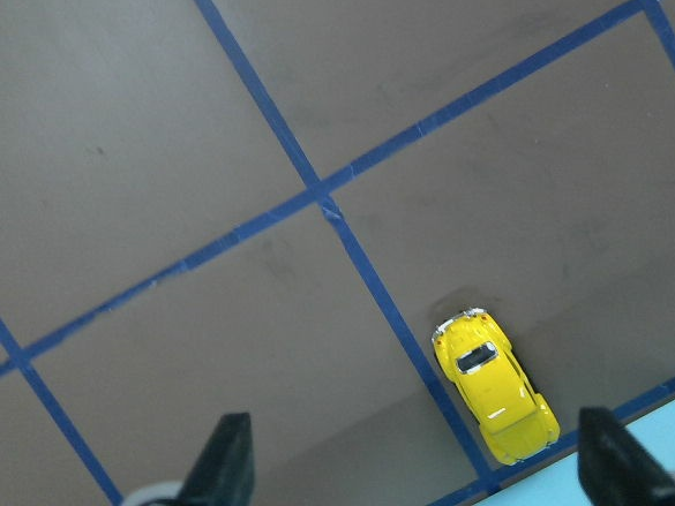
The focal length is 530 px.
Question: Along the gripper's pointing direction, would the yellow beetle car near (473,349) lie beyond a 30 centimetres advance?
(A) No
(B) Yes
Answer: (A)

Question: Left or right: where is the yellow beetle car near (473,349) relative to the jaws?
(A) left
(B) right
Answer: (B)

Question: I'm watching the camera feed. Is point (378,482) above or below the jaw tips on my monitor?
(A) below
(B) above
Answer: (A)

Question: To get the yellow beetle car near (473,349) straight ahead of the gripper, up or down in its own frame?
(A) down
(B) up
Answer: (A)

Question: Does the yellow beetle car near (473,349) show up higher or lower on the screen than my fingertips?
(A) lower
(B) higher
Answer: (B)

